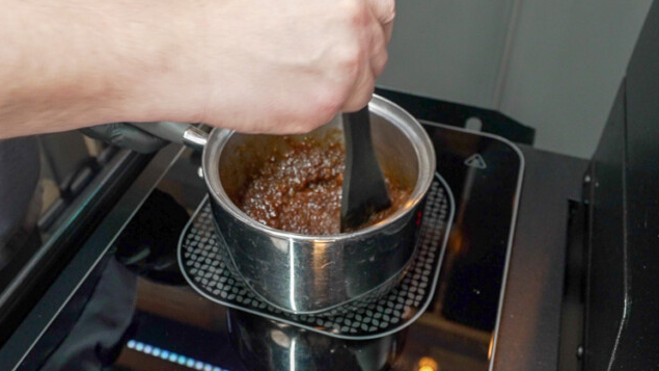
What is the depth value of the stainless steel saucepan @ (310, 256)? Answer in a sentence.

It's roughly 0.482 m from the lens.

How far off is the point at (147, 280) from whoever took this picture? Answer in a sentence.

It's roughly 0.586 m from the lens.

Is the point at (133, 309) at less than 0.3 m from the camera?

no

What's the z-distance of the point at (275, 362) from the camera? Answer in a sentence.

Its depth is about 0.528 m.

